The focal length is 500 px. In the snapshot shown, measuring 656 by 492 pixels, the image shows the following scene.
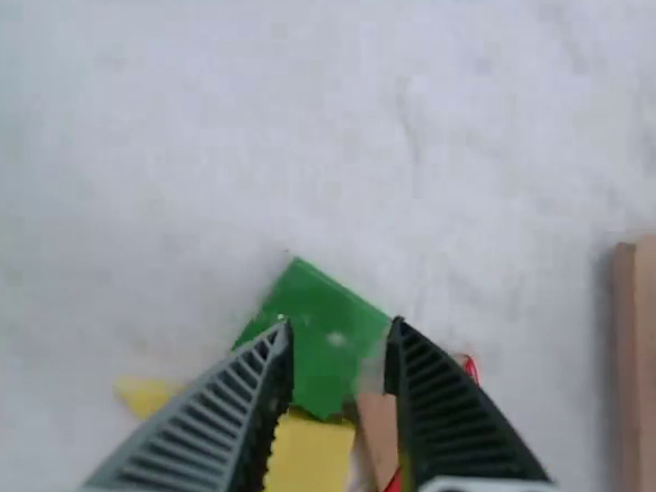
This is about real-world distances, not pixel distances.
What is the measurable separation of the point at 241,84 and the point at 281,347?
8.1cm

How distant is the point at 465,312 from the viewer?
0.502 ft

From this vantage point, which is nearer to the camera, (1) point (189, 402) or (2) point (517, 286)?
(1) point (189, 402)

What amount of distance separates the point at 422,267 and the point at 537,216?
3.8cm

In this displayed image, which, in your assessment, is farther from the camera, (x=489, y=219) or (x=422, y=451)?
(x=489, y=219)

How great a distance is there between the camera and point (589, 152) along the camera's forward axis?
0.495 feet

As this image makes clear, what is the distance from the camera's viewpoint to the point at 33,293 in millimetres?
152

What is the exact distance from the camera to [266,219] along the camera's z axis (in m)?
0.151

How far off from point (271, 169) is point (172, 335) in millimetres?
59

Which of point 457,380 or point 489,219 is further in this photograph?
point 489,219

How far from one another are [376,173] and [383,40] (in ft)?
0.127

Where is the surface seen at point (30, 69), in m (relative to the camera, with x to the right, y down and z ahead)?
(-0.089, -0.053, 0.149)

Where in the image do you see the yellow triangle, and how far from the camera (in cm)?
[301,461], 14.7 cm

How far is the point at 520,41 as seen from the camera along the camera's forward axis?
14.9 cm

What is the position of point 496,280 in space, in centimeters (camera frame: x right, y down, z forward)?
(5.1, 1.0, 15.2)

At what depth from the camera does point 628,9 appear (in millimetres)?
149

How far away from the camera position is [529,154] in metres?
0.151

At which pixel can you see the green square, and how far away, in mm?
(318, 309), 145 mm

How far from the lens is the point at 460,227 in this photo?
15.2 centimetres
